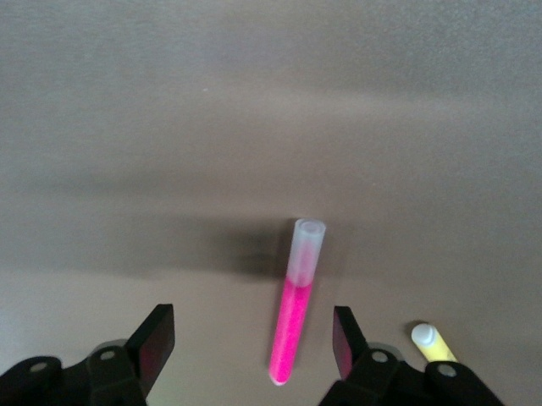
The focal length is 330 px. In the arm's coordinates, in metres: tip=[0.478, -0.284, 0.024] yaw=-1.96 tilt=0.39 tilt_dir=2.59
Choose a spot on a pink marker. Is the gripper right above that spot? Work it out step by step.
Pink marker: pixel (309, 230)
Going straight down, the gripper lands at: (259, 282)
Gap right in the picture ≈ 0.028 m
Gap up in the picture ≈ 0.043 m
Picture right, in the arm's axes = (cos(yaw), sin(yaw)) = (cos(-1.96), sin(-1.96)) = (-0.379, -0.925)
Picture up, in the arm's axes = (-sin(yaw), cos(yaw)) = (0.925, -0.379)
Move = gap right · picture right + gap up · picture up = 0.028 · (-0.379, -0.925) + 0.043 · (0.925, -0.379) = (0.029, -0.042) m
Target = tip + move = (0.478, -0.284) + (0.029, -0.042) = (0.507, -0.326) m
Length of the move = √(0.029² + (-0.042)²) = 0.051 m
Lined up (within 0.02 m)? 0.051 ≥ 0.02, so no
